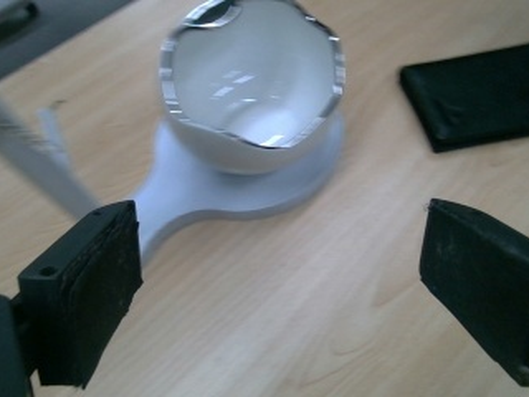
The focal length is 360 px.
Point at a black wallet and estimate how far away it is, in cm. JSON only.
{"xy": [509, 93], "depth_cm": 29.8}
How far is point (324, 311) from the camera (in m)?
0.24
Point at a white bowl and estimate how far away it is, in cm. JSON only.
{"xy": [252, 57], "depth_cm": 29.7}
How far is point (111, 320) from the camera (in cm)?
8.1
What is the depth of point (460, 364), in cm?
21.7
